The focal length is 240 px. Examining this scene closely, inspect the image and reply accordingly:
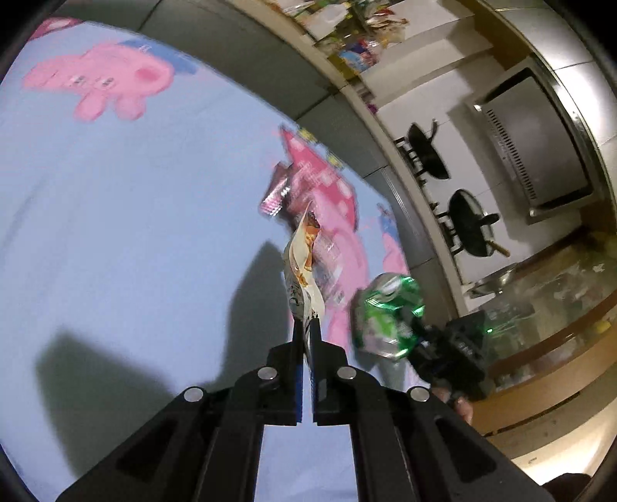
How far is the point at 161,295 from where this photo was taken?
0.119m

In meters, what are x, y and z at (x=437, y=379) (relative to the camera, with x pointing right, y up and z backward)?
(0.175, -0.150, -0.249)

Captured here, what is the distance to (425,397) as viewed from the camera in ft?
0.199

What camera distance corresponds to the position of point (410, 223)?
0.772m

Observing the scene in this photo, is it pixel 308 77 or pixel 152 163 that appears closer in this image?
pixel 152 163

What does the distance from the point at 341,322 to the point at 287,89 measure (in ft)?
2.574

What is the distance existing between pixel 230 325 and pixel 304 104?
925mm

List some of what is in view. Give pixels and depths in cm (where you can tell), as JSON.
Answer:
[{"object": "range hood", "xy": [536, 147]}, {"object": "pink foil wrapper", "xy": [275, 193], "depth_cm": 22.0}, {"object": "blue cartoon tablecloth", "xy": [116, 239], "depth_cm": 10.3}]

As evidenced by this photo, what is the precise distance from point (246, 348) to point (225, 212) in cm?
10.6

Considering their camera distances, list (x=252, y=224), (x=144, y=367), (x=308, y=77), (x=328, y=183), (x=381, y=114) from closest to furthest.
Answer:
1. (x=144, y=367)
2. (x=252, y=224)
3. (x=328, y=183)
4. (x=308, y=77)
5. (x=381, y=114)

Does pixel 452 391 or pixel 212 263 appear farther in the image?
pixel 452 391

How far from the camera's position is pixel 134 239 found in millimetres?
113

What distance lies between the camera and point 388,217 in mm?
611

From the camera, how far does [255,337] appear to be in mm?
162

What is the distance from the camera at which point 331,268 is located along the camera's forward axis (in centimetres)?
25.0

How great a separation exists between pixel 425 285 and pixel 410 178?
1.285ft

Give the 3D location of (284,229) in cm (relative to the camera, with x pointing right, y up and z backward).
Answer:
(-2.0, 3.5, -23.2)

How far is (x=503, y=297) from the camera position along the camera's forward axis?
846 mm
